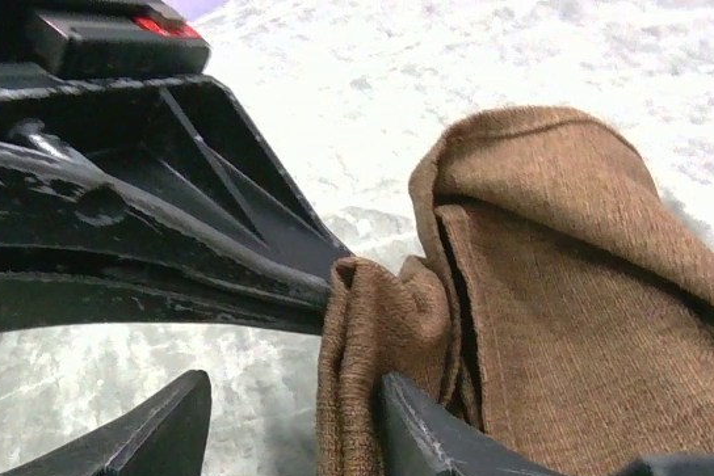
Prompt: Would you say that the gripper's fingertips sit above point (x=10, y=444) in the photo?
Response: yes

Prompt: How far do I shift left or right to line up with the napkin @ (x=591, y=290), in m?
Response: 0.081 m right

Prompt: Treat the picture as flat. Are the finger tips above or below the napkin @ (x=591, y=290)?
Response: below

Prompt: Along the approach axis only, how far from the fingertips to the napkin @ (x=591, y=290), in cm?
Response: 2.4 cm

